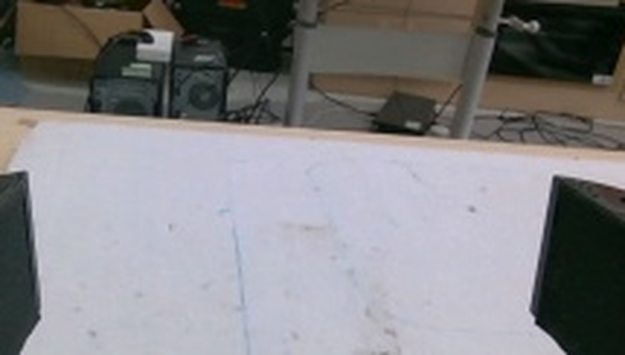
In this picture, how far from the camera is point (196, 18)? A rough figure will do.
Approximately 2.8 metres.
How far away from the viewer does point (295, 269) sit? A rough figure will do.
Approximately 0.3 metres.
Estimate the distance between the camera and point (457, 62). A rough figure will do.
Approximately 2.1 metres.
the depth at point (484, 94)? A rough figure will do.
Approximately 2.9 metres.
Which would the camera see as farther away: point (428, 36) or point (347, 237)?
Point (428, 36).
